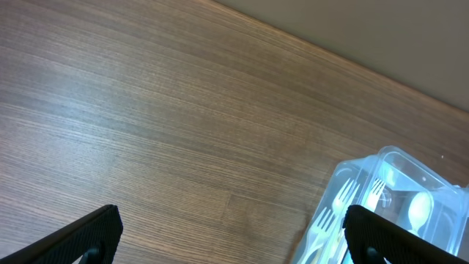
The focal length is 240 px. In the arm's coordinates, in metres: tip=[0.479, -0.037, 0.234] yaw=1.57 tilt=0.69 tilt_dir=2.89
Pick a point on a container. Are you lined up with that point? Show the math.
Container: pixel (385, 182)
Where the gripper would land if lowered vertically: (198, 191)
Gap right in the picture ≈ 0.301 m
Gap up in the picture ≈ 0.015 m
Picture right, in the arm's axes = (cos(yaw), sin(yaw)) = (cos(1.57), sin(1.57)) = (0.001, 1.000)
Picture up, in the arm's axes = (-sin(yaw), cos(yaw)) = (-1.000, 0.001)
Move = gap right × picture right + gap up × picture up = 0.301 × (0.001, 1.000) + 0.015 × (-1.000, 0.001) = (-0.015, 0.301) m
Target = tip + move = (0.479, -0.037) + (-0.015, 0.301) = (0.464, 0.264) m
Distance to move = √((-0.015)² + 0.301²) = 0.301 m
Lined up (within 0.02 m)? 0.301 ≥ 0.02, so no
